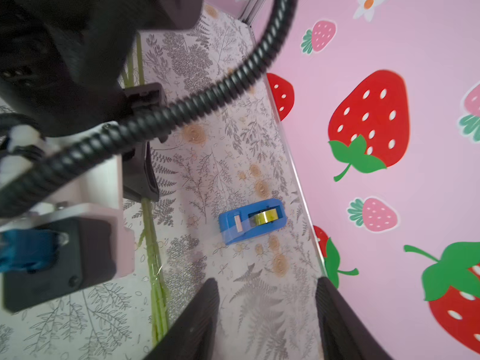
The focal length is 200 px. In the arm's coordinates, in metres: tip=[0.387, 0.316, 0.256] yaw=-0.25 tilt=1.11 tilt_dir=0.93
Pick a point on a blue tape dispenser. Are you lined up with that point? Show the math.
Blue tape dispenser: at (250, 221)
Where the gripper would land if lowered vertically: (153, 294)
Offset right in the picture ≈ 0.117 m
Offset up in the picture ≈ 0.106 m
Picture right, in the arm's axes = (cos(yaw), sin(yaw)) = (cos(-0.25), sin(-0.25)) = (0.969, -0.247)
Picture up, in the arm's axes = (-sin(yaw), cos(yaw)) = (0.247, 0.969)
Move = offset right × picture right + offset up × picture up = 0.117 × (0.969, -0.247) + 0.106 × (0.247, 0.969) = (0.140, 0.074) m
New position = tip + move = (0.387, 0.316) + (0.140, 0.074) = (0.527, 0.390) m
Distance to move = √(0.140² + 0.074²) = 0.158 m
Lined up (within 0.02 m)? 0.158 ≥ 0.02, so no
